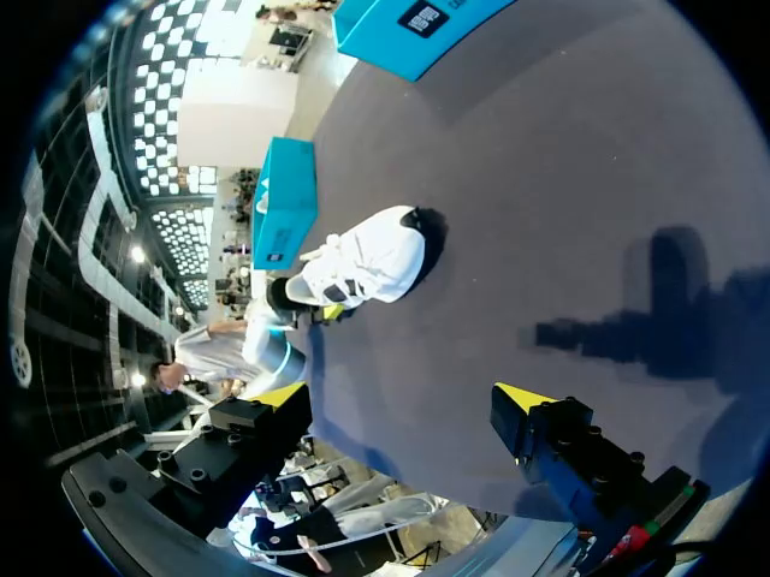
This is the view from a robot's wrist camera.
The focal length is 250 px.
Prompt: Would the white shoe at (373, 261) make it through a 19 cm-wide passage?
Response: yep

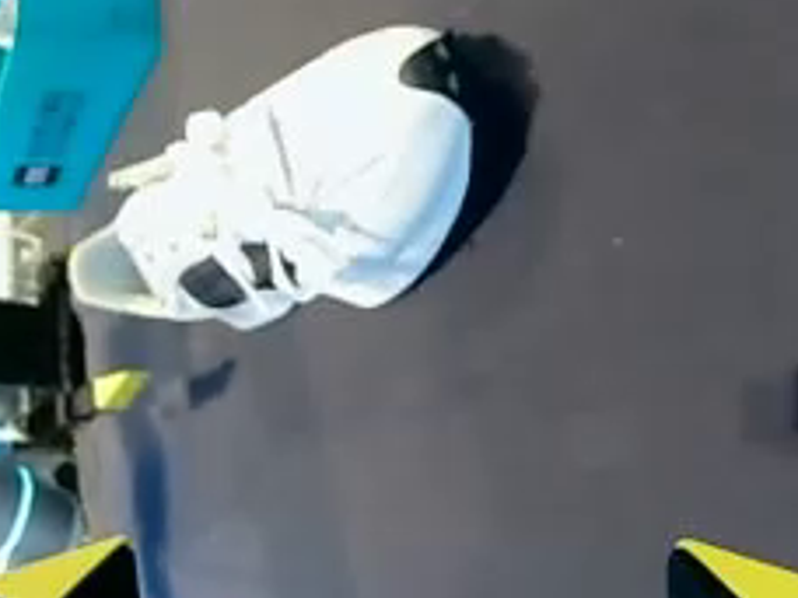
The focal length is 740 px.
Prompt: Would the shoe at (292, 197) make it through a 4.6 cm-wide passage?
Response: nope

